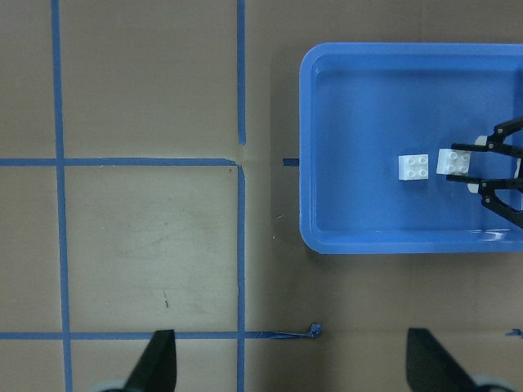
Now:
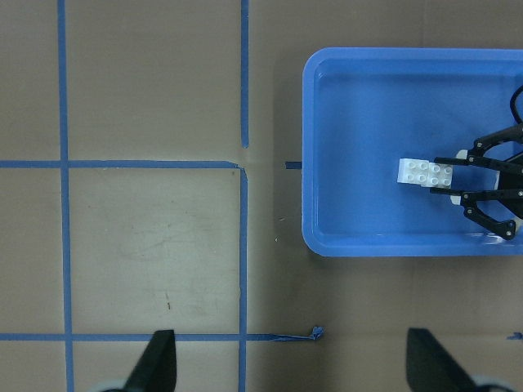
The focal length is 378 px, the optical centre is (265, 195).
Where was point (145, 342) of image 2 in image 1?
[145, 341]
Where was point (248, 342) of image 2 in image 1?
[246, 340]
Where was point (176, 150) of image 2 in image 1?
[172, 147]
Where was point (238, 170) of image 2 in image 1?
[235, 167]
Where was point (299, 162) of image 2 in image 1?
[296, 159]
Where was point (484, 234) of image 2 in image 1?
[482, 231]
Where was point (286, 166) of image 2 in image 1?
[283, 163]
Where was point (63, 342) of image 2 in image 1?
[61, 341]
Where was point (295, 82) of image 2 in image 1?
[292, 77]
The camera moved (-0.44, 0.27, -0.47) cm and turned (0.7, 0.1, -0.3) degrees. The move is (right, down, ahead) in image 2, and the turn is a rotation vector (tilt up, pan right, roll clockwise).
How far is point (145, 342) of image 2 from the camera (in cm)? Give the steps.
Same point in image 1: (145, 341)
Lens distortion: small
With the camera's turn undone = (145, 341) rotated by (-0.7, -0.1, 0.3) degrees = (143, 346)
Shift in y = 346 - 342 = 4 px, too small to triangulate
Depth by eye ~ 52.6 cm
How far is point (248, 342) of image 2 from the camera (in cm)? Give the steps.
Same point in image 1: (246, 340)
Lens distortion: small
With the camera's turn undone = (246, 340) rotated by (-0.7, -0.1, 0.3) degrees = (244, 345)
Shift in x = 244 - 248 = -4 px, too small to triangulate
Depth by eye ~ 52.8 cm
